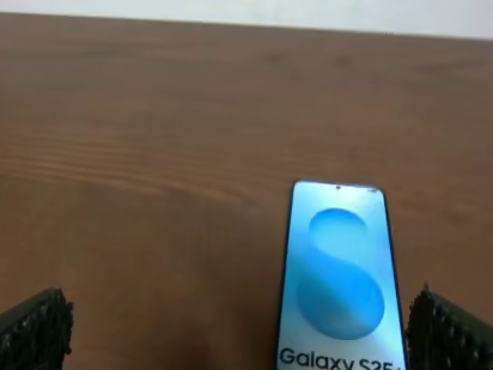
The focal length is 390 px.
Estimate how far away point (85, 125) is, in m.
0.389
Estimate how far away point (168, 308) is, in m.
0.248
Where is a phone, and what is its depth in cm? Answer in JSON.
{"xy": [340, 331], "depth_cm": 22.8}
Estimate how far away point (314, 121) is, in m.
0.394
